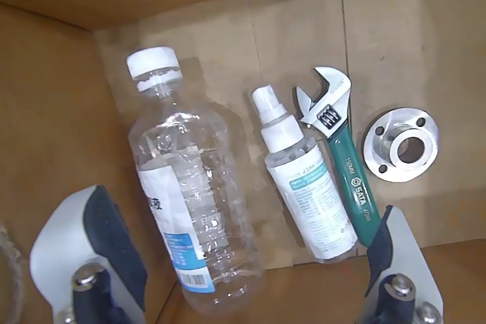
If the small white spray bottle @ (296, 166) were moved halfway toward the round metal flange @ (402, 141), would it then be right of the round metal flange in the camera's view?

No

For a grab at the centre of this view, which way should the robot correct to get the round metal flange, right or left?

Right

